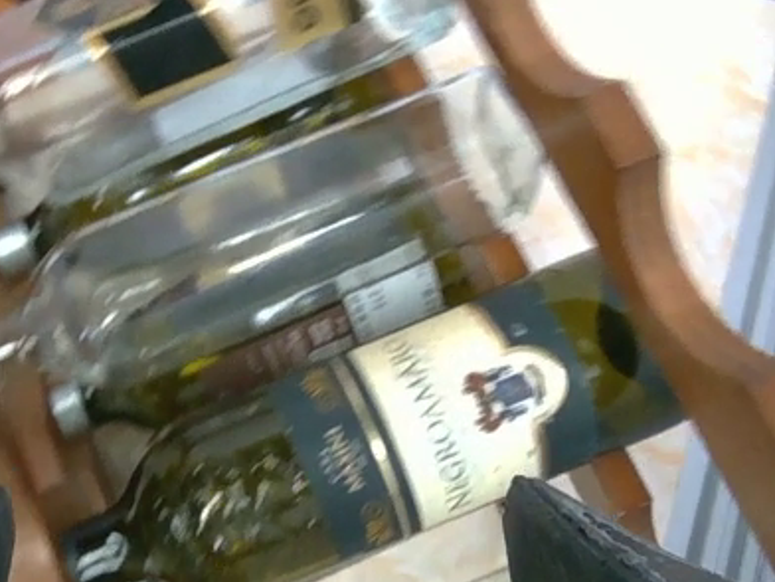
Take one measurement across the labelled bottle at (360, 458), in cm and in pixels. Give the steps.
Physical span: about 6.8 cm
Endpoints: (320, 362), (396, 541)
Span in the image = sqrt((396 - 320)^2 + (541 - 362)^2) = 194 px
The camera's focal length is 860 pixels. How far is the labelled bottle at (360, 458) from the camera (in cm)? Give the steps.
Distance = focal length * physical span / span in the image = 860 * 6.8 / 194 = 30.1 cm
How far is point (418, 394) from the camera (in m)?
0.291
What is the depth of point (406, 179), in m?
0.378
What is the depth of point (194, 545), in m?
0.297
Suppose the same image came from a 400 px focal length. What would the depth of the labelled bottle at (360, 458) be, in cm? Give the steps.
Distance = focal length * physical span / span in the image = 400 * 6.8 / 194 = 14.0 cm
